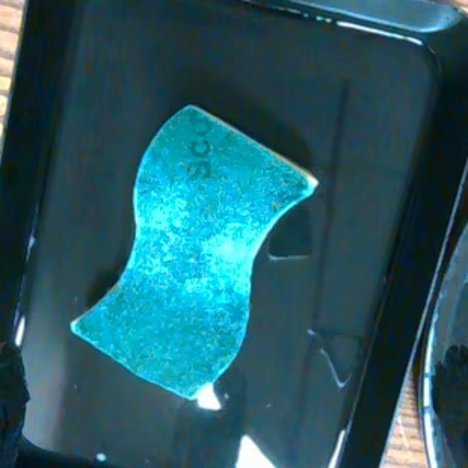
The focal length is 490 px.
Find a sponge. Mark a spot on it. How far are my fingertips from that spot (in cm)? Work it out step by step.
Where the fingertips would meet: at (227, 370), depth ≈ 9.5 cm
Sponge: at (198, 249), depth ≈ 21.2 cm
Ahead = object depth − fingertip depth = 21.2 − 9.5 = 11.7 cm
Right of the fingertips ≈ -1.4 cm
Down from the fingertips ≈ -1.1 cm
Straight-line distance = √(ahead² + right² + down²) = √(11.7² + (-1.4)² + (-1.1)²) = 11.8 cm
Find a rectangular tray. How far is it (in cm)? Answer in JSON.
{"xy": [47, 151], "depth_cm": 23.3}
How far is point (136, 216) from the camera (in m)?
0.217
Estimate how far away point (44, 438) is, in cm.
25.3
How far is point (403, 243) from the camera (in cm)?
23.6
